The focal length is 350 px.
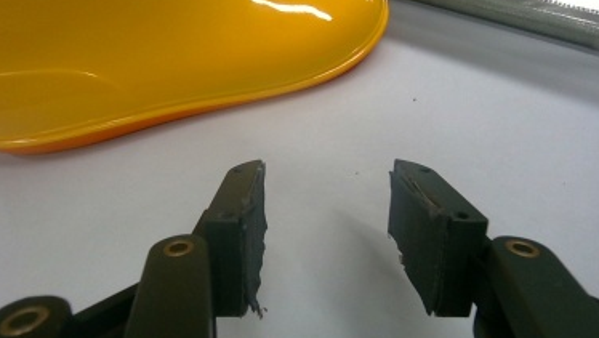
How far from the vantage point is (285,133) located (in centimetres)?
15.6

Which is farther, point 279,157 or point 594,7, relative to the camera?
point 594,7

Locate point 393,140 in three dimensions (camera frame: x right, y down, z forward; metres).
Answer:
(0.040, -0.012, 0.150)

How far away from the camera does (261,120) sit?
162 millimetres

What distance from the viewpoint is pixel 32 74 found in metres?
0.133

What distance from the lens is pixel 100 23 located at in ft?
0.443

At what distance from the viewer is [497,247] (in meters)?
0.066

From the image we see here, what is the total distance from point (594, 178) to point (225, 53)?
0.156 meters

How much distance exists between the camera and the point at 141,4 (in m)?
0.138

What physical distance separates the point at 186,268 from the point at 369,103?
0.124 metres

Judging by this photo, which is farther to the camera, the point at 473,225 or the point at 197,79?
the point at 197,79

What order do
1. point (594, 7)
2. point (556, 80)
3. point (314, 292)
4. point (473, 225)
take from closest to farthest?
point (473, 225), point (314, 292), point (556, 80), point (594, 7)

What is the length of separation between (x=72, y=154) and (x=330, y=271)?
129mm

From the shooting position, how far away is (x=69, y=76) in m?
0.137

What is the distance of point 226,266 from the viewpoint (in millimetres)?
72

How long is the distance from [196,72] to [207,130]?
0.086ft

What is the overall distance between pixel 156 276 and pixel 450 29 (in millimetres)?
194

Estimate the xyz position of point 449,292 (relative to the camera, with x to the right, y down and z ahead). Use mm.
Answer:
(31, 26, 73)

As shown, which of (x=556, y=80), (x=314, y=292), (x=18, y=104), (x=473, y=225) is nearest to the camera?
(x=473, y=225)

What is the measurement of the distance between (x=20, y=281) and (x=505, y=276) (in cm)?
15.5

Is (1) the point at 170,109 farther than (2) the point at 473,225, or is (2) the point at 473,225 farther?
(1) the point at 170,109

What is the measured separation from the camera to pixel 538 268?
0.060 metres

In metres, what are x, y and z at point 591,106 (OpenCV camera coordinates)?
(0.128, -0.027, 0.152)
